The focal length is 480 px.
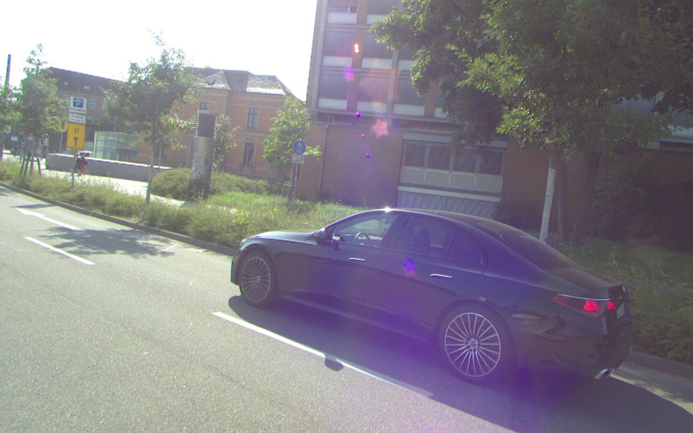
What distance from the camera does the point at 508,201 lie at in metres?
25.1

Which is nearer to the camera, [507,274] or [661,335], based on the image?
[507,274]

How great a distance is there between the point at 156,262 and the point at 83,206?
9344 mm

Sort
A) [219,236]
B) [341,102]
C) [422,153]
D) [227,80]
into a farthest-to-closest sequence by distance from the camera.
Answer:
[227,80]
[341,102]
[422,153]
[219,236]

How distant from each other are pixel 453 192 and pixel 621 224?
8607 mm

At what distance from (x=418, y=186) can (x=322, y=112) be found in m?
17.2

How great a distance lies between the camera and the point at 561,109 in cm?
696

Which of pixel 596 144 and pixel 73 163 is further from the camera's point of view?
pixel 73 163

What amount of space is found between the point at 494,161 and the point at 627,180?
6723mm

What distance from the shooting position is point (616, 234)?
21.6m

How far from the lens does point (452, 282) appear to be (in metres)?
4.47

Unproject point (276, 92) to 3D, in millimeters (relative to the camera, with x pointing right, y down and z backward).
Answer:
(-8048, -13965, -56153)

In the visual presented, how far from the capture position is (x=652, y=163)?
21.3m

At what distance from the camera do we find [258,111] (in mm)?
56782

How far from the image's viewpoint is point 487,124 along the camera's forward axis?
14.1 meters

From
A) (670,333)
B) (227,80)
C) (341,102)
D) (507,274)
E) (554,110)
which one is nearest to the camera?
(507,274)

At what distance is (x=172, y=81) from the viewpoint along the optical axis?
14.0 metres

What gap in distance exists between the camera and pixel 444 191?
87.5ft

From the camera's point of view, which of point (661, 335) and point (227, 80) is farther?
point (227, 80)

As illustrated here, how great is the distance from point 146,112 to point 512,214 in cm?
1746

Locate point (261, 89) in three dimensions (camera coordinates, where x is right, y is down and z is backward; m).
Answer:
(-10.01, -14.53, -57.28)

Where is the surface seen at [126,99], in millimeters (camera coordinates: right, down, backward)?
(-6199, -3202, -13833)

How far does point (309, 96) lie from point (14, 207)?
29.9 metres
